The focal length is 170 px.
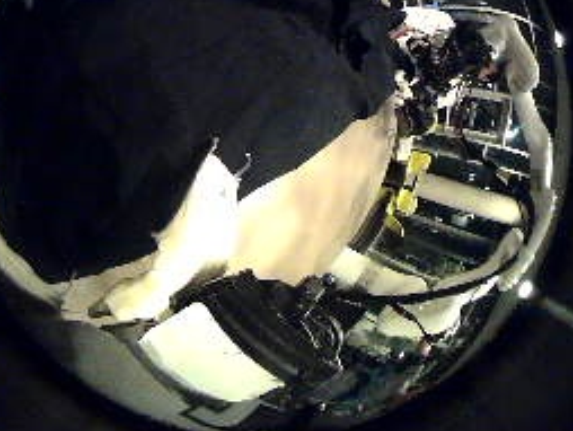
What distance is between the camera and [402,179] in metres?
2.864

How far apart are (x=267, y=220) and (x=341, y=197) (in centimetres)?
15.9

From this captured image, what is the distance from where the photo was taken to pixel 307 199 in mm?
225

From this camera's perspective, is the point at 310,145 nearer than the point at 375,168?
Yes

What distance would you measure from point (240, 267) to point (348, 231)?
0.277m

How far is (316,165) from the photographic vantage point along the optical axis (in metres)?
0.205

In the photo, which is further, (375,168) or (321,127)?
(375,168)

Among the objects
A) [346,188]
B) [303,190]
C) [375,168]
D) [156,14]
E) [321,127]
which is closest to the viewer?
[156,14]

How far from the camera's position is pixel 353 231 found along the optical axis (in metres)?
0.434

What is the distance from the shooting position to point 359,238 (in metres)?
3.557

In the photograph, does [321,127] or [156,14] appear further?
[321,127]

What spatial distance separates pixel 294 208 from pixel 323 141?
3.40 inches

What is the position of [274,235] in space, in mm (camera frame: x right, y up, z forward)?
(-14, -24, 213)

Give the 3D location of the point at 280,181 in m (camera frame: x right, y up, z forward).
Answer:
(-0.005, 0.033, 0.174)

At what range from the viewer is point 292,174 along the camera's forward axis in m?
0.181

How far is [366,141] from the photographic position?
0.282 metres

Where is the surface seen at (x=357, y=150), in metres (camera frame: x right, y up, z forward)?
(0.123, 0.100, 0.268)

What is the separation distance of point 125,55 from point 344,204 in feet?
1.120

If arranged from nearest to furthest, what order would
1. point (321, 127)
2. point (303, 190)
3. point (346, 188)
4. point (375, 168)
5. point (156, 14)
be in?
point (156, 14) < point (321, 127) < point (303, 190) < point (346, 188) < point (375, 168)

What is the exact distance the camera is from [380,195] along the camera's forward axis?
9.162 ft

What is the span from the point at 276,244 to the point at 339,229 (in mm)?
172

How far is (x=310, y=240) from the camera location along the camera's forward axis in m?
0.284

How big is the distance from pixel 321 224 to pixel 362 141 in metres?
0.155
